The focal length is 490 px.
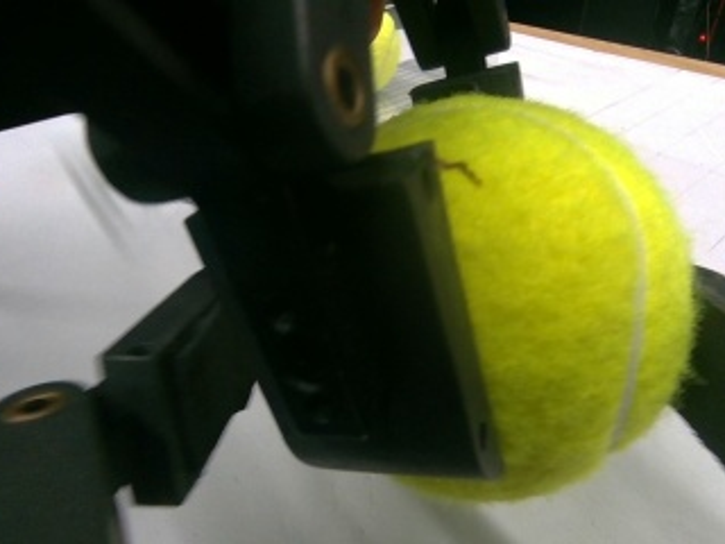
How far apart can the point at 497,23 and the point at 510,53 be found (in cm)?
37.9

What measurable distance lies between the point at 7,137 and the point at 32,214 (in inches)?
4.63

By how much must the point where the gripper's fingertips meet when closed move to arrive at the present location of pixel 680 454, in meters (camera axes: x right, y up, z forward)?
(0.072, -0.046, 0.022)

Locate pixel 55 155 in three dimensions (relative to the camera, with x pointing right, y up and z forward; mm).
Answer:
(-188, 72, 321)

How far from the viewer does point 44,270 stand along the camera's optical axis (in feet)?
0.75

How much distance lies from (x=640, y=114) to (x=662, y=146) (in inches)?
1.82

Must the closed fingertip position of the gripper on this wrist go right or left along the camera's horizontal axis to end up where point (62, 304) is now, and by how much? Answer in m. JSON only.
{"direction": "left", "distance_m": 0.140}

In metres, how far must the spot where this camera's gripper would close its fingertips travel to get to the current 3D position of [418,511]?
0.06

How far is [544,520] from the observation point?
12.5cm

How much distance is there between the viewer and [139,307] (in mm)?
205

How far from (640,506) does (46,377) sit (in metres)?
0.19

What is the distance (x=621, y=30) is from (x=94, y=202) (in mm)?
1409

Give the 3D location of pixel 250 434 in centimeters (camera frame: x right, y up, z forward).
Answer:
(-3.4, -5.0, 15.4)

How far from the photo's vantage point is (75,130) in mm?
348

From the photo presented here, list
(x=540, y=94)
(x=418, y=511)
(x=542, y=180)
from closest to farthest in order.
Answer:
(x=542, y=180) < (x=418, y=511) < (x=540, y=94)

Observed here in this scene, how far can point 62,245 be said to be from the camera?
9.55 inches

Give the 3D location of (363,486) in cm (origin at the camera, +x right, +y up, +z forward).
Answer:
(0.1, -6.0, 13.8)

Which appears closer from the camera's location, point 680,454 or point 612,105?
point 680,454

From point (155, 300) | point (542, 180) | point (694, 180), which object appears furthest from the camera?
point (694, 180)

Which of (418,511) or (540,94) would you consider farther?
(540,94)

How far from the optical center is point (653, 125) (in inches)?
11.53

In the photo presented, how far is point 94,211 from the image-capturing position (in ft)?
0.87

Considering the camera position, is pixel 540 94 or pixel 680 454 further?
pixel 540 94

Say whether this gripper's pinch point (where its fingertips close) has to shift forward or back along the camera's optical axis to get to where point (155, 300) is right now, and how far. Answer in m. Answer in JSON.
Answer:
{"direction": "forward", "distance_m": 0.096}

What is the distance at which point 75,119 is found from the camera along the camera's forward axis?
1.196ft

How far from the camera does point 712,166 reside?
251 millimetres

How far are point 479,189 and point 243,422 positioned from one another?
12.7 cm
